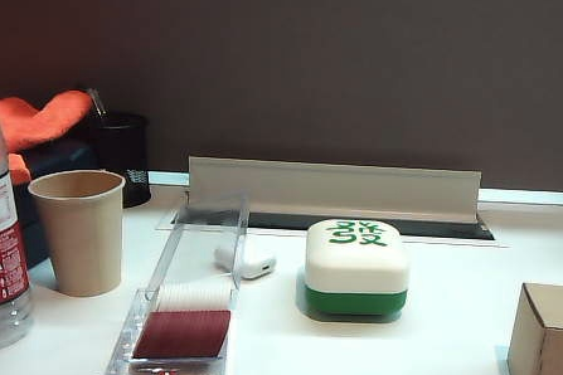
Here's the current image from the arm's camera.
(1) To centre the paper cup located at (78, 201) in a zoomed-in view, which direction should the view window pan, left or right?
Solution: left
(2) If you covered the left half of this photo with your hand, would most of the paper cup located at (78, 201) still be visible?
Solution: no
